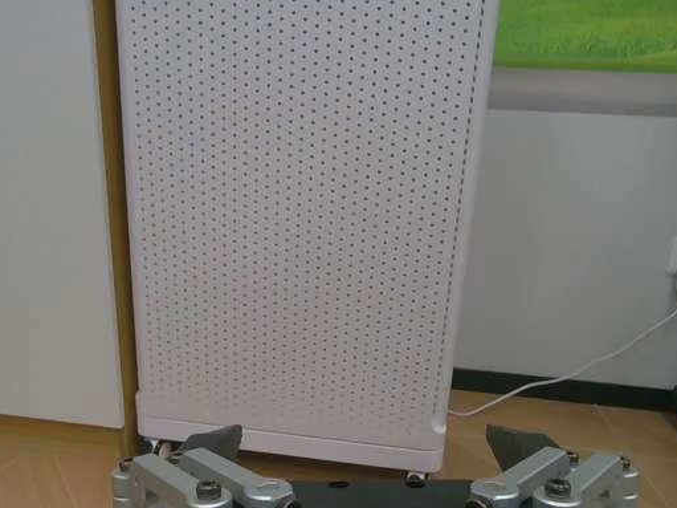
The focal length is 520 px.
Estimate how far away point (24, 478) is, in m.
0.923
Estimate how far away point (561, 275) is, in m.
1.261
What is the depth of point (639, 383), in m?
1.311
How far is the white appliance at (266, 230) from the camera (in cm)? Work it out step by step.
Actual size ≈ 54.1 cm
Edge pixels: (130, 230), (468, 230)
Size in pixels = 468 − 130 = 338 px
Depth = focal length × actual size / size in pixels = 520 × 54.1 / 338 = 83.2 cm
